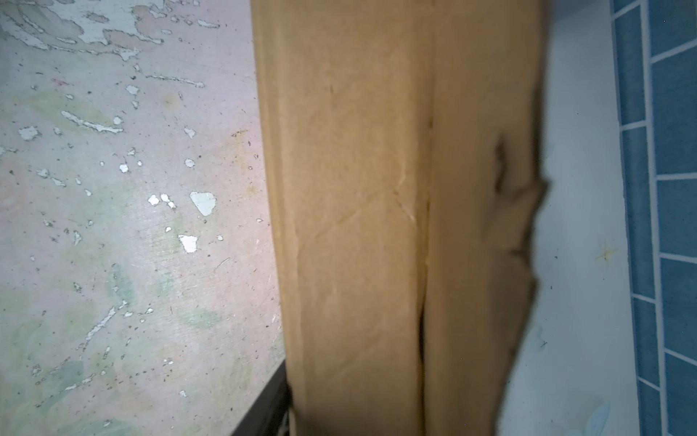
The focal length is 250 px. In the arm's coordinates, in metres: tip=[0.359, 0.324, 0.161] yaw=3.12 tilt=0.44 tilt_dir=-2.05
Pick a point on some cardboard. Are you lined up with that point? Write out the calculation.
Cardboard: at (400, 87)
Where the gripper would land: (320, 271)
Gap right in the picture ≈ 0.005 m
Gap up in the picture ≈ 0.084 m
Picture right, in the arm's axes = (cos(yaw), sin(yaw)) = (cos(3.12), sin(3.12)) = (-1.000, 0.022)
Picture up, in the arm's axes = (-sin(yaw), cos(yaw)) = (-0.022, -1.000)
Move = gap right · picture right + gap up · picture up = 0.005 · (-1.000, 0.022) + 0.084 · (-0.022, -1.000) = (-0.007, -0.084) m
Goal = tip + move = (0.359, 0.324) + (-0.007, -0.084) = (0.352, 0.240) m
Length of the move = √((-0.007)² + (-0.084)²) = 0.084 m
Lined up (within 0.02 m)? 0.084 ≥ 0.02, so no
